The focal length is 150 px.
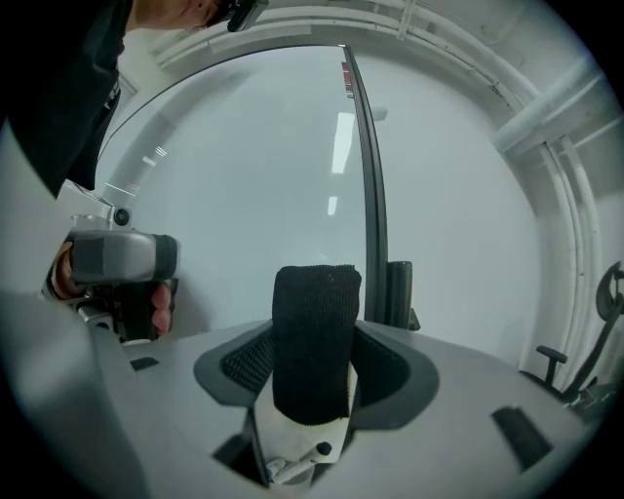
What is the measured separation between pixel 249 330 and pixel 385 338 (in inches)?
3.32

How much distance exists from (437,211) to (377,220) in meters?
0.494

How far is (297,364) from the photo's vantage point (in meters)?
0.081

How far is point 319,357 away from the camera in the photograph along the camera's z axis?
8.1cm

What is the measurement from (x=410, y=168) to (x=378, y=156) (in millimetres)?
445

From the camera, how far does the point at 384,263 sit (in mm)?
125

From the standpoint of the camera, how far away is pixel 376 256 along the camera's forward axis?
0.413 feet

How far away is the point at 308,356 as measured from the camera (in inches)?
3.22

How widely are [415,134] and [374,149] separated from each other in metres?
0.623

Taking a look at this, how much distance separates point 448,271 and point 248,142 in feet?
2.679

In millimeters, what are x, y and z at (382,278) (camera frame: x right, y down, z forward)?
(63, 28, 124)

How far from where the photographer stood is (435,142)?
0.465m

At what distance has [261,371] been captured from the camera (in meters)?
0.077

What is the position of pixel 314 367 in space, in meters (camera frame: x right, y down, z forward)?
(0.001, 0.079, 0.080)

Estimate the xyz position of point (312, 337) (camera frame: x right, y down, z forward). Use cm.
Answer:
(-0.1, 5.6, 8.3)

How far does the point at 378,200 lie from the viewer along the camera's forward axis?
13.2cm

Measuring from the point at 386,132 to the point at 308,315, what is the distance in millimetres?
682

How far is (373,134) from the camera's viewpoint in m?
0.146
